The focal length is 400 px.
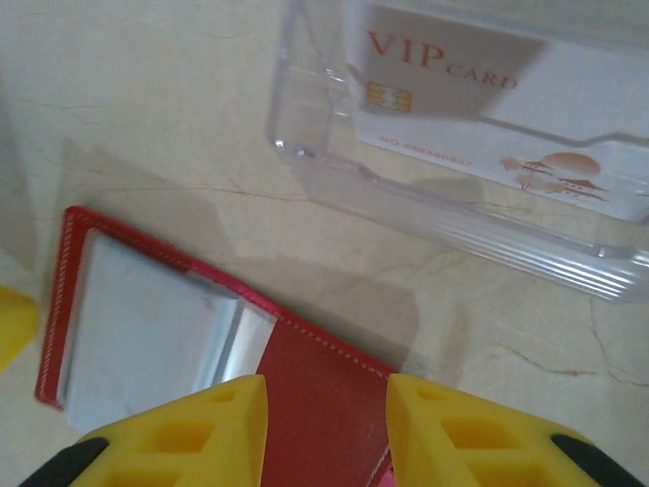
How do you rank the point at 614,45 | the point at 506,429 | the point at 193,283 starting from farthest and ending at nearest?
1. the point at 193,283
2. the point at 614,45
3. the point at 506,429

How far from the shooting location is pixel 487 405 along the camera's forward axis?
72 millimetres

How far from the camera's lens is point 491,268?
12.6 centimetres

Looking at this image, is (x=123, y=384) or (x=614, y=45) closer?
(x=614, y=45)

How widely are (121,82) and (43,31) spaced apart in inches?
1.65

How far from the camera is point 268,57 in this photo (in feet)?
0.440

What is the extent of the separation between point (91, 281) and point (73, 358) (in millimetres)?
43

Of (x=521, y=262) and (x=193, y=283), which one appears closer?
(x=521, y=262)

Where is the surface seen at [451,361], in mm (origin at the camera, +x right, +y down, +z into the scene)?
(45, 40, 136)

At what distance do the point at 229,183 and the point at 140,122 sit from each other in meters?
0.045

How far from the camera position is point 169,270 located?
0.503 ft

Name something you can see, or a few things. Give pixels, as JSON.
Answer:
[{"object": "clear plastic case", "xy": [426, 203]}, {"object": "pale card marked VIP", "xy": [477, 102]}]

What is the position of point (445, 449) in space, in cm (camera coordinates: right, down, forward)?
(1.9, 3.1, 5.9)

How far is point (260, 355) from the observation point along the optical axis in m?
0.151

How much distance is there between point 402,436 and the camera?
77 millimetres

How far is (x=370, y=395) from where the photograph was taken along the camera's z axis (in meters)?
0.138

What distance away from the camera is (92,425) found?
180 millimetres
